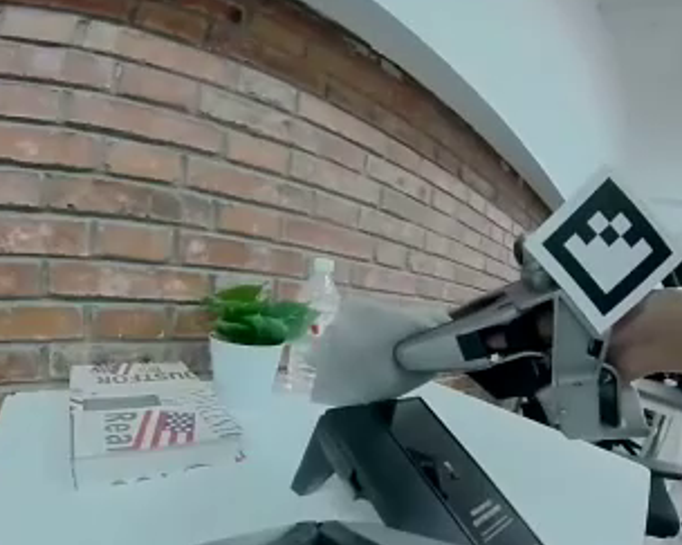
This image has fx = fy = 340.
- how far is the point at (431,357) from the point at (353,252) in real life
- roughly 0.507 m
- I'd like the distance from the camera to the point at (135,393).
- Somewhere near 0.340 m.
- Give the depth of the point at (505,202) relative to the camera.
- 1.205 m.
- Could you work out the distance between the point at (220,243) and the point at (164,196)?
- About 0.114 m apart.
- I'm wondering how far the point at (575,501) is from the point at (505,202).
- Approximately 1.080 m.
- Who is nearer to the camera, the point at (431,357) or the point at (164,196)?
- The point at (431,357) sits closer.
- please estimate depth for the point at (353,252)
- Approximately 0.733 m.
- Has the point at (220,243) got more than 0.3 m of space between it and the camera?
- Yes.
